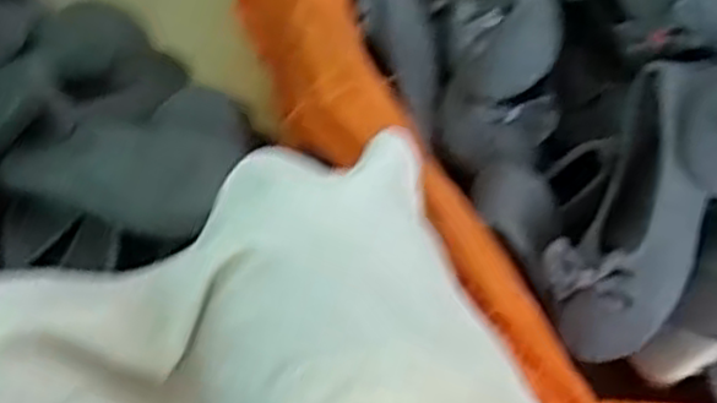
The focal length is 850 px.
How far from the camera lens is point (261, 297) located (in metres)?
0.44

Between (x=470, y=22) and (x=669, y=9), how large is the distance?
0.17 meters

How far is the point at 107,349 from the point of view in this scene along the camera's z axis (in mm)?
461

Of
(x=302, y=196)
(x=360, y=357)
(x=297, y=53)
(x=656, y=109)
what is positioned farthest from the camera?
(x=297, y=53)

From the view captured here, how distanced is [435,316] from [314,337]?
0.196 feet

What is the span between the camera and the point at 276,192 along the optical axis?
463 millimetres

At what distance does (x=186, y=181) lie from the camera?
71.0 centimetres

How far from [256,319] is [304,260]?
41mm

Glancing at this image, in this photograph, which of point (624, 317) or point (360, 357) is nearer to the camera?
point (360, 357)

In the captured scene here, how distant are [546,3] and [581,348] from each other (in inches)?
11.24

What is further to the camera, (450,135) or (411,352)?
(450,135)

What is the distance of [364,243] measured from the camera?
1.391 ft

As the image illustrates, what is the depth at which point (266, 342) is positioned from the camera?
1.422 feet

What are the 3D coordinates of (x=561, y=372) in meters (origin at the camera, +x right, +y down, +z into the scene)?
(0.128, 0.107, 0.543)

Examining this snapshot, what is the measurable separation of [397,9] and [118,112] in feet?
0.92

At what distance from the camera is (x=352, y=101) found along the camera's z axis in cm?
68.3

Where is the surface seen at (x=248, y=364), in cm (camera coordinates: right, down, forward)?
(-5.6, 8.3, 44.6)

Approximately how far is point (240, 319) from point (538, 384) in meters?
0.20

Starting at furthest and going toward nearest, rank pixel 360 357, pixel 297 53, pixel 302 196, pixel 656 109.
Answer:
1. pixel 297 53
2. pixel 656 109
3. pixel 302 196
4. pixel 360 357

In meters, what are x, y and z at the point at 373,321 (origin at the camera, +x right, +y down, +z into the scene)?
(0.007, 0.057, 0.412)

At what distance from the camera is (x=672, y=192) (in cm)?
60.8

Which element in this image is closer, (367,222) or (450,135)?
(367,222)

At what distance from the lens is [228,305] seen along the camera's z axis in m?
0.46
